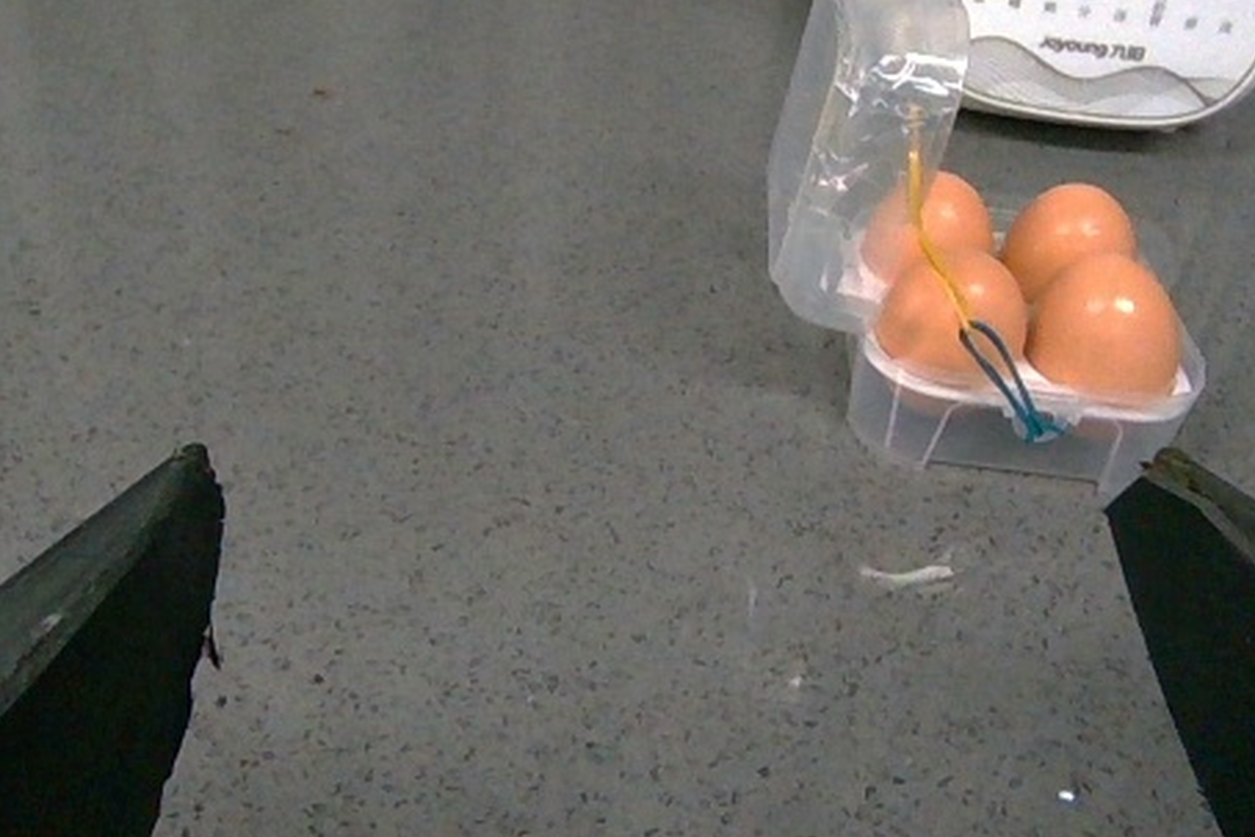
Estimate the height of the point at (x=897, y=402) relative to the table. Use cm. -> 2.4 centimeters
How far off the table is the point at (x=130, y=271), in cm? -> 0.0 centimeters
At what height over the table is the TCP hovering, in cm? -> 15.7 centimeters
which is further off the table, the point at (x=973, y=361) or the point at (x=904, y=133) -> the point at (x=904, y=133)
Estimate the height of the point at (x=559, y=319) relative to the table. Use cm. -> 0.0 centimeters
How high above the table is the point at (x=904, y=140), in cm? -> 10.2 centimeters
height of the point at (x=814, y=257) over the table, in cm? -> 5.8 centimeters
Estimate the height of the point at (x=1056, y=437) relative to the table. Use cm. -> 2.0 centimeters
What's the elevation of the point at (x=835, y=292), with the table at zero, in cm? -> 4.7 centimeters
